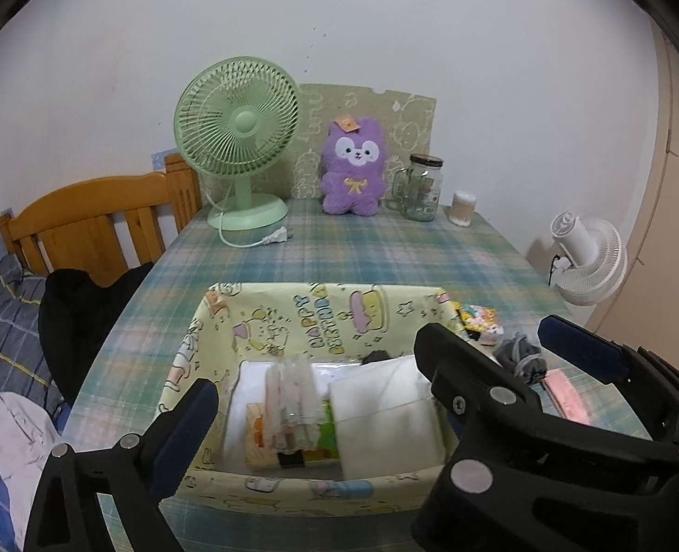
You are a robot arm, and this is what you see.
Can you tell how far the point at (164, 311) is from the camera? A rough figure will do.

33 cm

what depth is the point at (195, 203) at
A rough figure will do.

63 cm

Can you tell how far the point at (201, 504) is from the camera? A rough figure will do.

15 cm

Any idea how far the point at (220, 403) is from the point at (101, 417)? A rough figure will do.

16 cm

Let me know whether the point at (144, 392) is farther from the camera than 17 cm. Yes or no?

yes

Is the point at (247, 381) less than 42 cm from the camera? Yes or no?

yes

